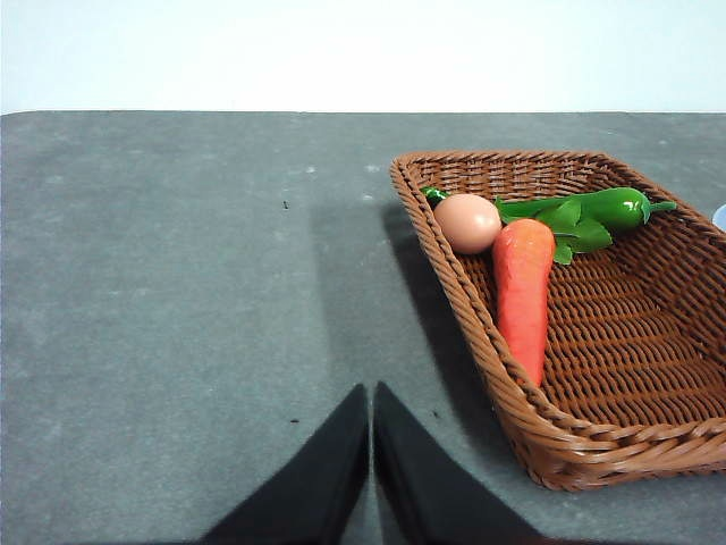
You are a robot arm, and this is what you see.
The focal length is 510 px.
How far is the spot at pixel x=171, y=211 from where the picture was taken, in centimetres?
Depth: 44.1 centimetres.
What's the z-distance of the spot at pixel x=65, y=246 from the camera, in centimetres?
Close to 38.5 centimetres.
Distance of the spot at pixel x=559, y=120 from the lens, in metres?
That's 0.728 metres.
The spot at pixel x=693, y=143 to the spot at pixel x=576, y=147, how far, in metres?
approx 0.173 metres
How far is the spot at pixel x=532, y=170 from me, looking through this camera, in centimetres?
The camera is 43.2 centimetres from the spot at pixel x=532, y=170.
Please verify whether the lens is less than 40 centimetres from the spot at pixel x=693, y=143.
No.
